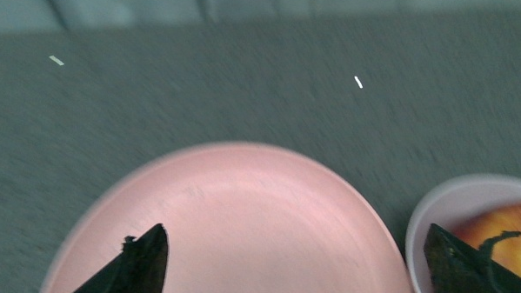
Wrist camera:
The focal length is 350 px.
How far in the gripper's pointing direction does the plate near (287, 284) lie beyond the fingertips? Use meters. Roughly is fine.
Roughly 0.09 m.

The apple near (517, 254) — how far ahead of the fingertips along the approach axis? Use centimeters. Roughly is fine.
Roughly 5 cm ahead of the tips.

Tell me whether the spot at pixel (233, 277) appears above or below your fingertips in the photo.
In the photo, the spot at pixel (233, 277) is below the fingertips.

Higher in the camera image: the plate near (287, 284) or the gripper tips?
The gripper tips are higher in the camera image.

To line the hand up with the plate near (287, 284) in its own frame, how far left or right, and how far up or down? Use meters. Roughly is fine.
Move the gripper 0.01 m right and 0.12 m down.

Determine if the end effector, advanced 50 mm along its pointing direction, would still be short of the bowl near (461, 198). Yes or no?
Yes

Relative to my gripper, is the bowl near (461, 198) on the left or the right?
My answer: right.

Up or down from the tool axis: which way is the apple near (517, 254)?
For pointing at the apple near (517, 254), the required vertical shift in the gripper's frame is down.

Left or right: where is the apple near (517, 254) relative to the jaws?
For the apple near (517, 254), it's right.

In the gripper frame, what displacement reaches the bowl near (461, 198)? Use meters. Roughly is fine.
The TCP reaches the bowl near (461, 198) after a tool-frame translation of 0.12 m right, 0.06 m down and 0.11 m forward.

